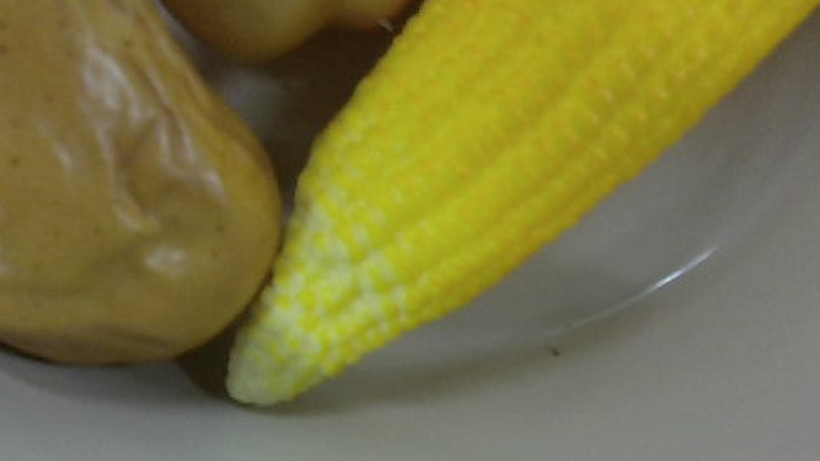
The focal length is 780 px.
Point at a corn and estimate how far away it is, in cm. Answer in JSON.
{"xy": [569, 51], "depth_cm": 12.2}
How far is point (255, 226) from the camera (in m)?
0.13
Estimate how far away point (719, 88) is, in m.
0.13
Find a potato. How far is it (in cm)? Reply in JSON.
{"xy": [7, 128], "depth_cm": 11.5}
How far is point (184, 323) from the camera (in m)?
0.13
